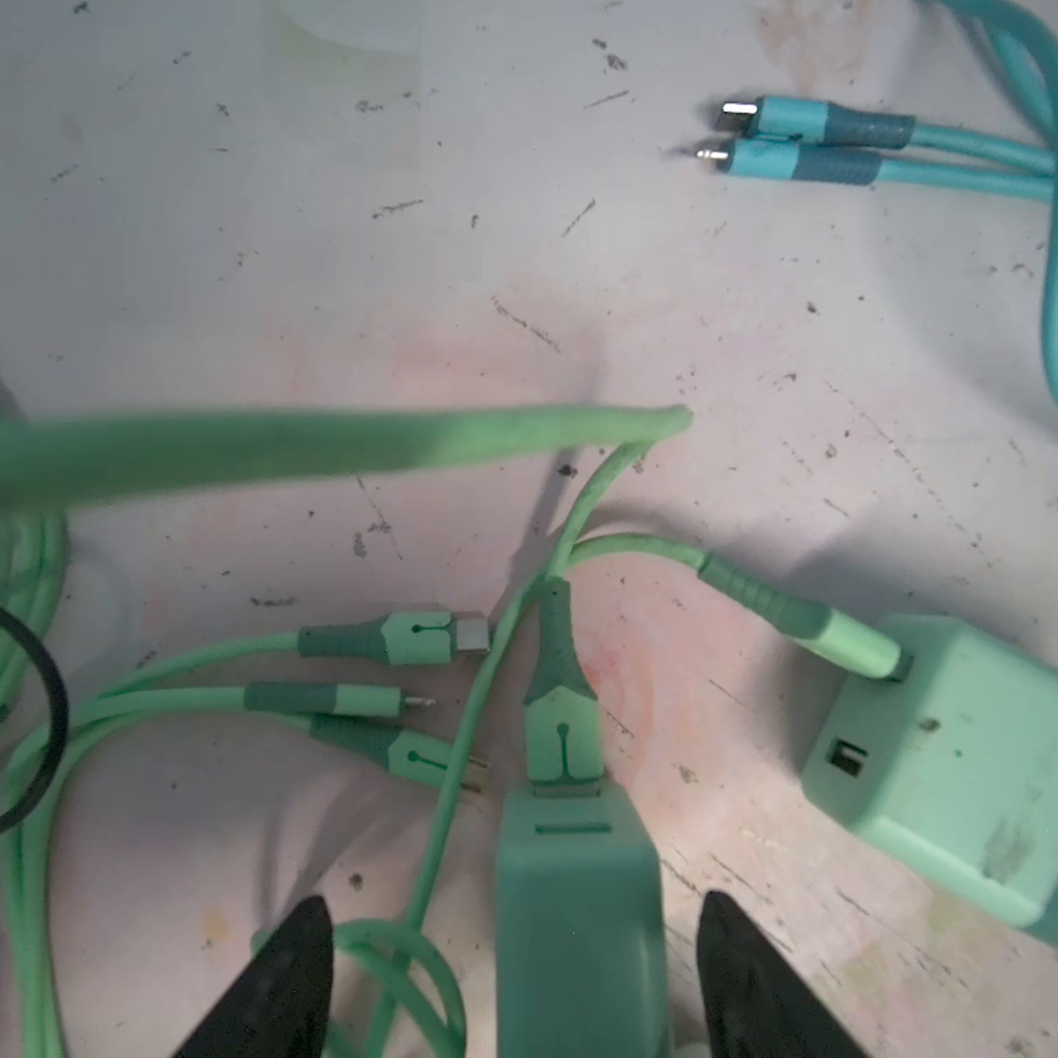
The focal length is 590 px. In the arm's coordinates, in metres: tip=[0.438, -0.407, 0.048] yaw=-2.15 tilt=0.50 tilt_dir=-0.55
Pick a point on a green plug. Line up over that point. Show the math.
Green plug: pixel (573, 917)
Going straight down, the gripper lands at: (504, 922)
Gap right in the image ~ 0.011 m
Gap up in the image ~ 0.004 m
Image right, in the arm's axes = (cos(yaw), sin(yaw)) = (cos(-2.15), sin(-2.15)) = (-0.547, -0.837)
Image up, in the arm's axes = (-sin(yaw), cos(yaw)) = (0.837, -0.547)
Move = gap right * image right + gap up * image up = 0.011 * (-0.547, -0.837) + 0.004 * (0.837, -0.547) = (-0.003, -0.011) m
Target = tip + move = (0.438, -0.407) + (-0.003, -0.011) = (0.435, -0.418) m
Distance to move = sqrt((-0.003)**2 + (-0.011)**2) = 0.011 m
Already lined up (within 0.02 m)? 0.011 < 0.02, so yes
